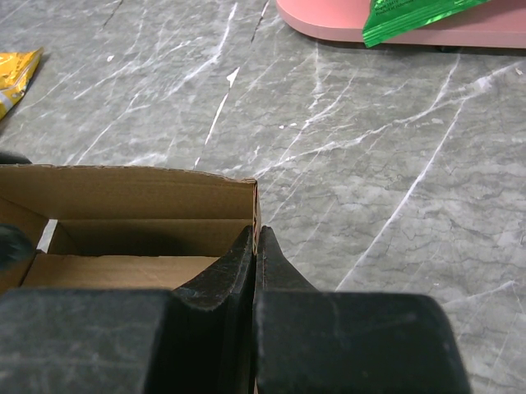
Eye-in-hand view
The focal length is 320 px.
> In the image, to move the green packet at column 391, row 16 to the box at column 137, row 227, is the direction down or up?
down
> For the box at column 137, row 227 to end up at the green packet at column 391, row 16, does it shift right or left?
right
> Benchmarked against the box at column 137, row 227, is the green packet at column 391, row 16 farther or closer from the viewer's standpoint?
farther
